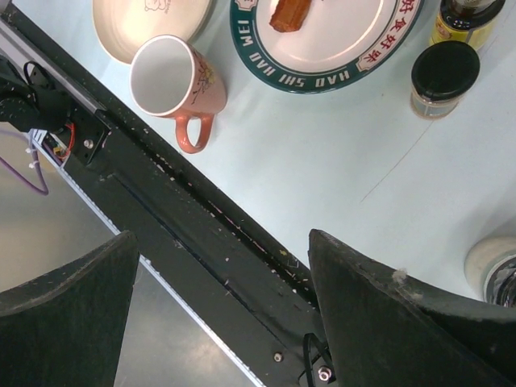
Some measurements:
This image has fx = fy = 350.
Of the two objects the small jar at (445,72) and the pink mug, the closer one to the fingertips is the small jar.
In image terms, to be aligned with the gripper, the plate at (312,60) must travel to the left.
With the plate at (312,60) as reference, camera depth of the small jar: closer.
